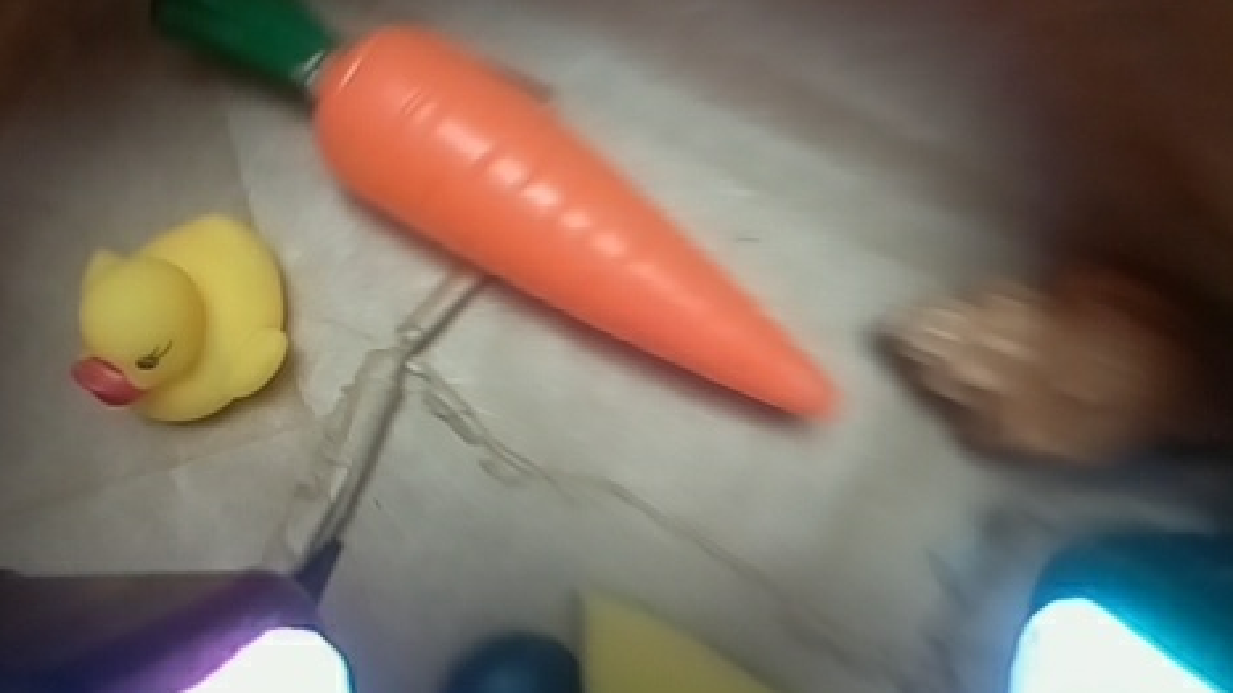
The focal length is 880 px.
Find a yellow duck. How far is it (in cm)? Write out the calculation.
Pixel: (183, 318)
Opposite edges: (83, 357), (282, 291)
Size in the image = √((282 - 83)² + (357 - 291)²) = 210 px
Actual size ≈ 3.1 cm
Distance = focal length · actual size / size in the image = 880 · 3.1 / 210 = 13.0 cm
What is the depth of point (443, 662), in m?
0.147
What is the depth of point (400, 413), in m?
0.153
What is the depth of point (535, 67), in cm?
16.4
